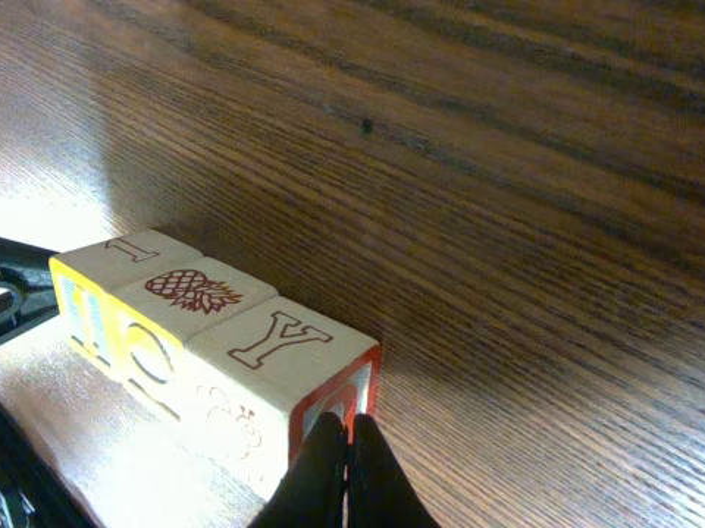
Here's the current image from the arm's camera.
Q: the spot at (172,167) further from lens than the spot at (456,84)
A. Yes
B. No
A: A
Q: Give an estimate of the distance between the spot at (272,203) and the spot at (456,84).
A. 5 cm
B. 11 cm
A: A
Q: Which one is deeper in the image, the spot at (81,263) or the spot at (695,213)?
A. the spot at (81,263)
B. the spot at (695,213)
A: A
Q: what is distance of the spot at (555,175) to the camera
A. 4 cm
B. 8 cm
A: B
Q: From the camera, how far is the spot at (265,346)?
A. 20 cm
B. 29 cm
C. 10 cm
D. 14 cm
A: C
